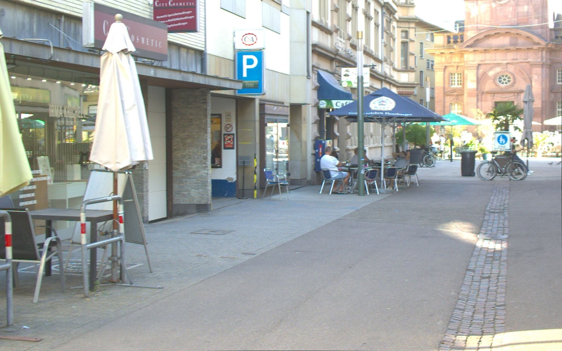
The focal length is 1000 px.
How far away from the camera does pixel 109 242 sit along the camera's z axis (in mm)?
11019

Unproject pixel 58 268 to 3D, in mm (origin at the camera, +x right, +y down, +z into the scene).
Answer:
(-2474, 1075, 11245)

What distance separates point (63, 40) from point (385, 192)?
16.2 m

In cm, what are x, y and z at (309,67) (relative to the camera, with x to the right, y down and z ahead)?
(89, -308, 2966)

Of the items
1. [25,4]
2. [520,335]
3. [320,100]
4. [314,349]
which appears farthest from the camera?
[320,100]

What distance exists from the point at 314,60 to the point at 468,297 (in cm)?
2029

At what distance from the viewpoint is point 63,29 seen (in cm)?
1412

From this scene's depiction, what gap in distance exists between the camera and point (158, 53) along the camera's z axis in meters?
15.4

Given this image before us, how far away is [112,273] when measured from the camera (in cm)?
1152

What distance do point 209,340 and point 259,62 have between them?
15.8m

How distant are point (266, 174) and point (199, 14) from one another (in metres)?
8.89

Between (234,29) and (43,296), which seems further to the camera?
(234,29)

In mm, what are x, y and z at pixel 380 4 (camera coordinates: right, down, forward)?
(4748, -7818, 47042)

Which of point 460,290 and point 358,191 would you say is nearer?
point 460,290

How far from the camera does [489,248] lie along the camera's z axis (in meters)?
15.5

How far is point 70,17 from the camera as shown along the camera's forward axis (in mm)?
14302

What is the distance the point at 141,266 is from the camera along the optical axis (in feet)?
39.2

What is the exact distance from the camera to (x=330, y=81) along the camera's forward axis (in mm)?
33335

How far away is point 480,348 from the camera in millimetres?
7805

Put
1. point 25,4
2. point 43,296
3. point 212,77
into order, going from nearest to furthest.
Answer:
1. point 43,296
2. point 25,4
3. point 212,77

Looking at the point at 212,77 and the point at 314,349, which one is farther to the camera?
the point at 212,77

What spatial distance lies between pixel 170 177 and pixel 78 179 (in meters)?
4.63

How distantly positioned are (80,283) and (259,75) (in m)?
13.1
